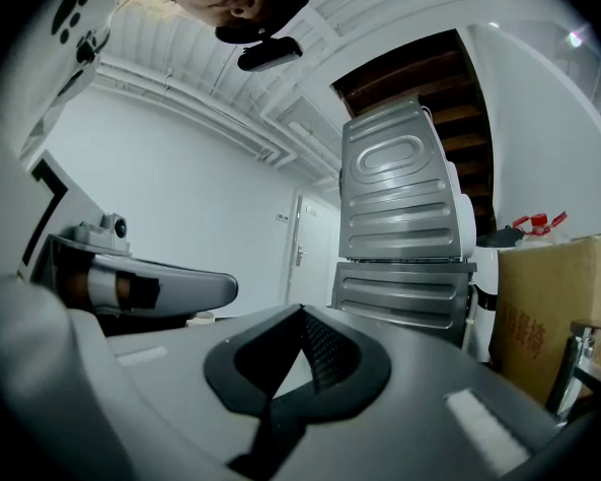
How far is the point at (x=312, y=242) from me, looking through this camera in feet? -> 8.6 feet
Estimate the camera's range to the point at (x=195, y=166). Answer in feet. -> 4.5 feet
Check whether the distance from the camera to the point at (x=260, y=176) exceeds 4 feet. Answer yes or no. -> yes
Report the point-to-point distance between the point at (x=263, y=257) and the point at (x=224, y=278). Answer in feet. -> 6.4 feet
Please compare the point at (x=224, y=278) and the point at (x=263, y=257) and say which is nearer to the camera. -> the point at (x=224, y=278)
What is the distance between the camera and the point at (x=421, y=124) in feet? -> 1.4 feet
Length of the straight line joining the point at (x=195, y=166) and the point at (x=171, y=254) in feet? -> 3.1 feet
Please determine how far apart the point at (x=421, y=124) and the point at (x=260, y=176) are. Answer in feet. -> 6.3 feet
